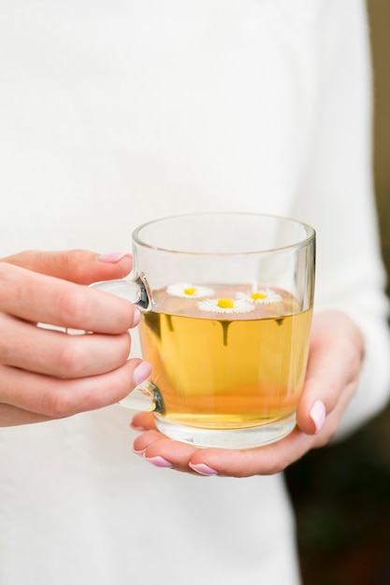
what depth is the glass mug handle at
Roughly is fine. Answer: 47cm.
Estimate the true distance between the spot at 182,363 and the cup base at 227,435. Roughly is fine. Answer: 4cm.
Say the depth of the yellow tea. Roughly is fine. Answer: 47cm.
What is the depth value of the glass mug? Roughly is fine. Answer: 46cm.
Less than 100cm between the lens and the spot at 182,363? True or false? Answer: True.
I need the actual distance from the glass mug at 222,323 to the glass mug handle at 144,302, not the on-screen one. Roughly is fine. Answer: 4cm.
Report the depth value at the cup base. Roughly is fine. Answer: 49cm.
